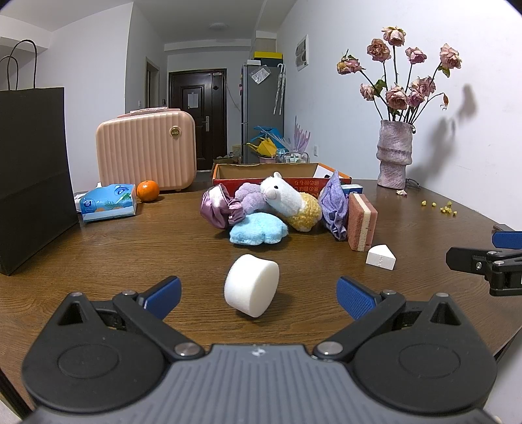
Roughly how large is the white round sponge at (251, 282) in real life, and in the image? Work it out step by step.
Actual span: about 5.5 cm
Opposite edges: (240, 311), (261, 258)
Apparent span = sqrt((261 - 240)^2 + (311 - 258)^2) = 57 px
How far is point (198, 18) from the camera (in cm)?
269.7
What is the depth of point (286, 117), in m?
2.96
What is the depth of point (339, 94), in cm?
152.2
